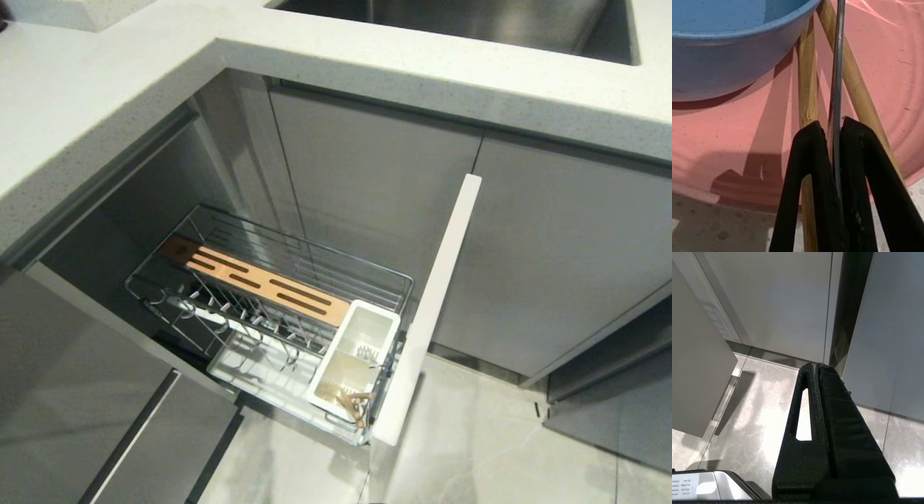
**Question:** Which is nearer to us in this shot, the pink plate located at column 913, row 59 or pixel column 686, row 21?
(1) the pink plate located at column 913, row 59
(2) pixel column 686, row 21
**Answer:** (2)

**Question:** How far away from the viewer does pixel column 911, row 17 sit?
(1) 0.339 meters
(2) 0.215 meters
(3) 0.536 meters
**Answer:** (2)

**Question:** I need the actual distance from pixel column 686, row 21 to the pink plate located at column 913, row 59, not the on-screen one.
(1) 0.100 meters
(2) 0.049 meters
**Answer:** (1)

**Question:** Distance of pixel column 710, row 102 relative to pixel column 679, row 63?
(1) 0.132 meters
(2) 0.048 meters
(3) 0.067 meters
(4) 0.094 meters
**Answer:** (2)

